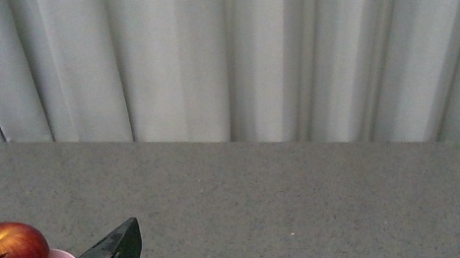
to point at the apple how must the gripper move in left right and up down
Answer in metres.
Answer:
left by 0.226, then down by 0.182
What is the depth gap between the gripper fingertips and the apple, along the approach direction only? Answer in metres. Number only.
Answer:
0.175
